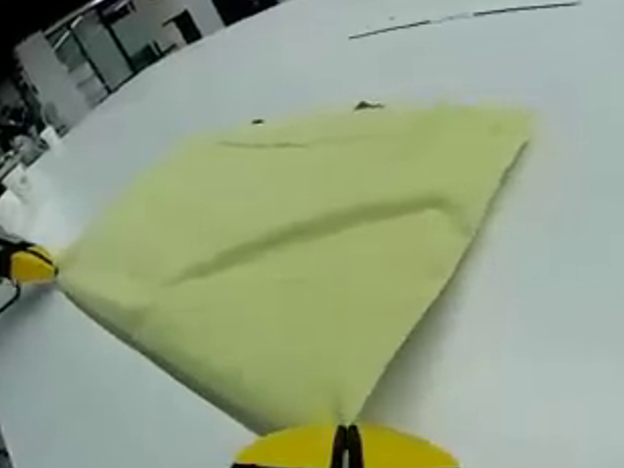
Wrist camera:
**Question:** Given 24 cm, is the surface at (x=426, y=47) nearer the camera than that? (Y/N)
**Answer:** N

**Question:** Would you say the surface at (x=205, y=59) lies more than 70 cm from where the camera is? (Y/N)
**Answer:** Y

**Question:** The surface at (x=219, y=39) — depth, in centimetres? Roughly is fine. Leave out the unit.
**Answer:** 117

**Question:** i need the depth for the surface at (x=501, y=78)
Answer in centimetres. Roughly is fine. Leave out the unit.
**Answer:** 27

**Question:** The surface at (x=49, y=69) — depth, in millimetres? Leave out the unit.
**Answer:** 4769

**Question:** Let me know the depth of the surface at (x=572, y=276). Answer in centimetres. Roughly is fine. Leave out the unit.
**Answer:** 14

